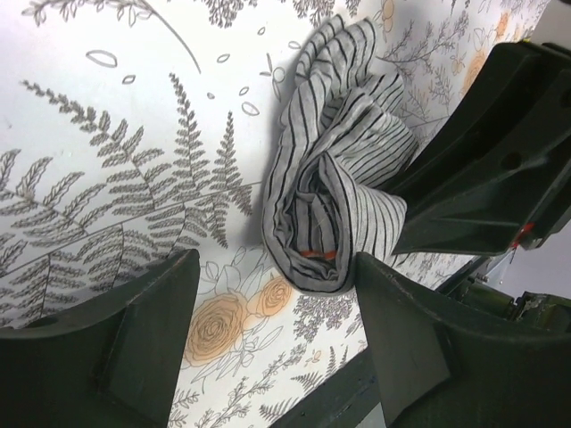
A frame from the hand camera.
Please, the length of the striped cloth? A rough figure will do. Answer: Roughly 14cm at its longest.
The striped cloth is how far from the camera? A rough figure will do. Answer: It's roughly 17cm from the lens.
